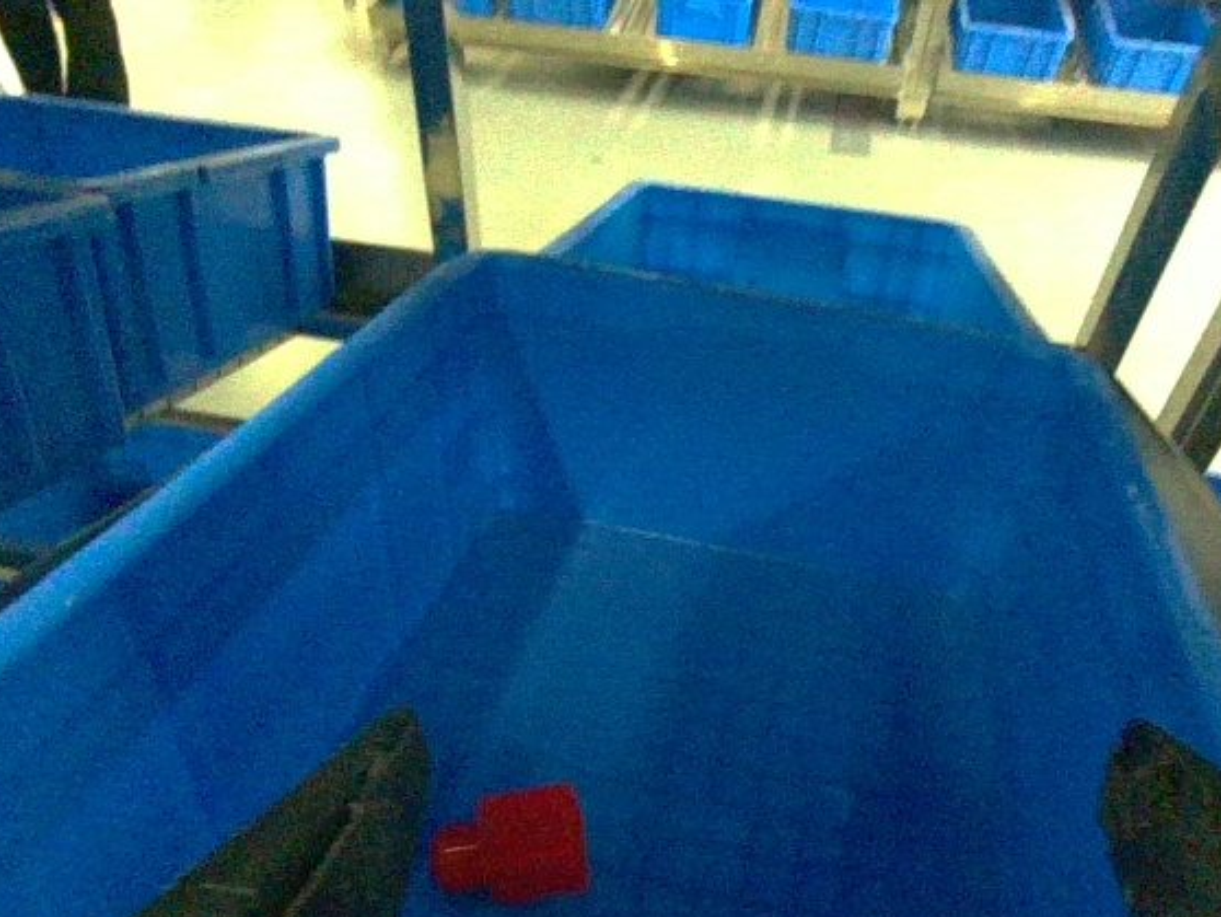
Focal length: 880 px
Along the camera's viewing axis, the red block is 0.34 meters out.
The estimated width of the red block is 0.04 meters.
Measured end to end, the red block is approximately 0.06 meters.
